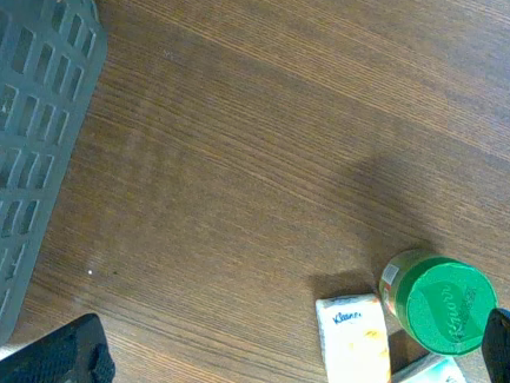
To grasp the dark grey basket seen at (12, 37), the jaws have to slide left.
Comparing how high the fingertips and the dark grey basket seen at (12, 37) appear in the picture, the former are lower.
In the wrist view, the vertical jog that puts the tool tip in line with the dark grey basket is 0.059 meters up.
